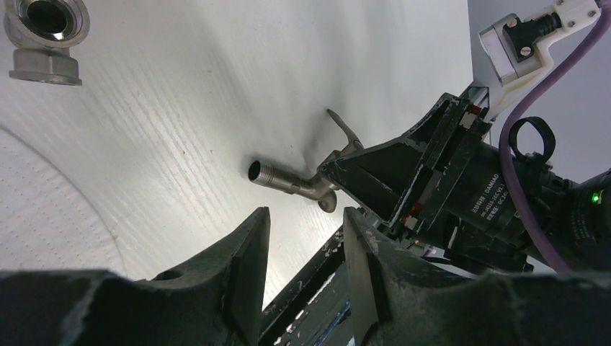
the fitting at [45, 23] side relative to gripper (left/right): left
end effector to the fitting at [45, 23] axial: 4.7 cm
